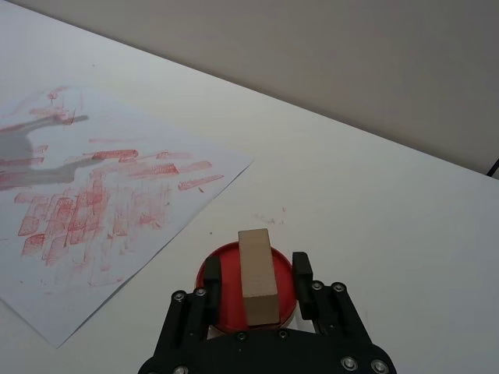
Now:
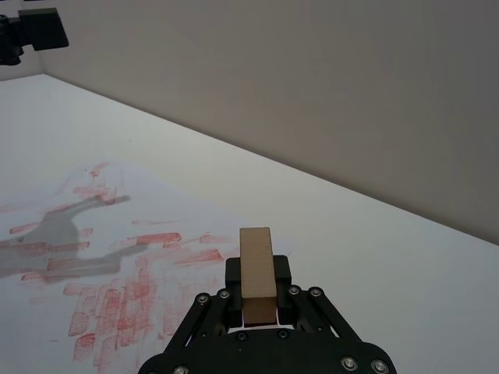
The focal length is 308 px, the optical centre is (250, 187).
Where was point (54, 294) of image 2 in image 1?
[5, 201]
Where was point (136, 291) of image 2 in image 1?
[88, 199]
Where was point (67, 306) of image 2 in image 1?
[18, 211]
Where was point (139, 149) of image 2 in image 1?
[102, 74]
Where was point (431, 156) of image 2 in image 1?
[396, 74]
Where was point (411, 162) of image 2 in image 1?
[376, 82]
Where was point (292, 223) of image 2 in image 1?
[253, 142]
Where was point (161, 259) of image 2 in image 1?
[116, 172]
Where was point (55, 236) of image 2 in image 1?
[8, 152]
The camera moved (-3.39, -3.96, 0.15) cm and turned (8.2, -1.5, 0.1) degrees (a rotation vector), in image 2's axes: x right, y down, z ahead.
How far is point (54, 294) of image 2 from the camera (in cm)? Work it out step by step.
In image 1: (5, 201)
Lens distortion: small
Corrected for the turn = (5, 201) rotated by (-8.2, 1.5, -0.1) degrees = (14, 245)
Disparity in y = 245 − 294 = -49 px
Pixels from centre = 245 − 187 = 58 px
Depth = (focal length × move down − pixels from centre × move ahead) ÷ disparity = (308 × (-3.96) − 58 × 0.15) ÷ (-49) = (-1219.68 − 8.7) ÷ (-49) = -1228.38 ÷ (-49) = 25.1 cm
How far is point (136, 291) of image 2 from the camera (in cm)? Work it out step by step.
In image 1: (88, 199)
Lens distortion: small
Corrected for the turn = (88, 199) rotated by (-8.2, 1.5, -0.1) degrees = (96, 244)
Disparity in y = 244 − 291 = -47 px
Pixels from centre = 244 − 187 = 57 px
Depth = (focal length × move down − pixels from centre × move ahead) ÷ disparity = (308 × (-3.96) − 57 × 0.15) ÷ (-47) = (-1219.68 − 8.55) ÷ (-47) = -1228.23 ÷ (-47) = 26.1 cm
